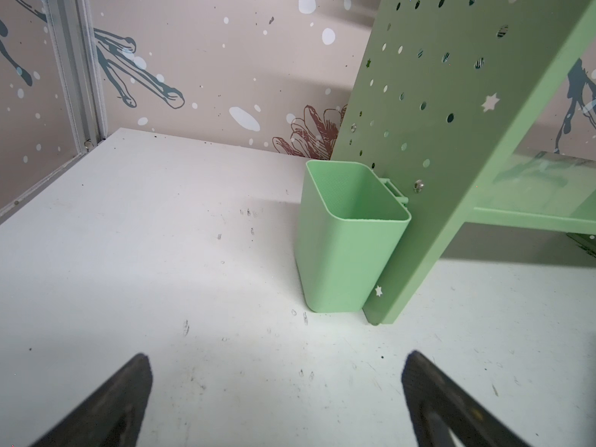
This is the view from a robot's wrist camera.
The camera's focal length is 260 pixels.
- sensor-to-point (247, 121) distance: 49.3 centimetres
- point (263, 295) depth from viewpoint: 23.6 centimetres
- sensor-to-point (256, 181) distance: 40.2 centimetres
